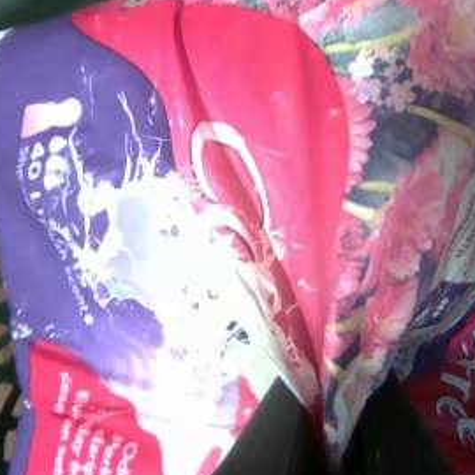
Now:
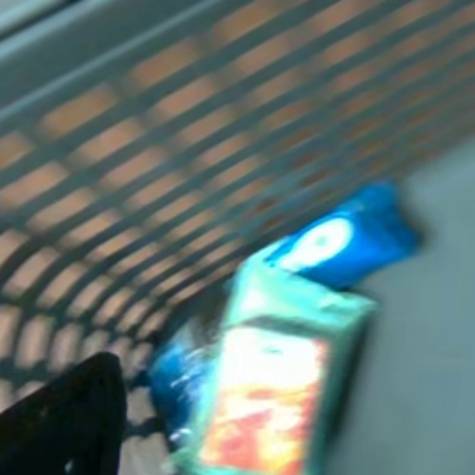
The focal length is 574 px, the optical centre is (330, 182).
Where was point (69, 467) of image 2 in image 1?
on the gripper
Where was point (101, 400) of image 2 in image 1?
on the gripper
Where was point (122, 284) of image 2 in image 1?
out of view
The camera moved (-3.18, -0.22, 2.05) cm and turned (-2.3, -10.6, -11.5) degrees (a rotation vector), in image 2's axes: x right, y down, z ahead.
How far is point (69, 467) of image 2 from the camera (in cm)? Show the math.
Match in image 1: it moves with the camera, so can't triangulate
Depth by eye ≈ 8.2 cm
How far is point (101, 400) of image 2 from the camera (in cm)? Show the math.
Match in image 1: it moves with the camera, so can't triangulate
Depth by eye ≈ 9.2 cm
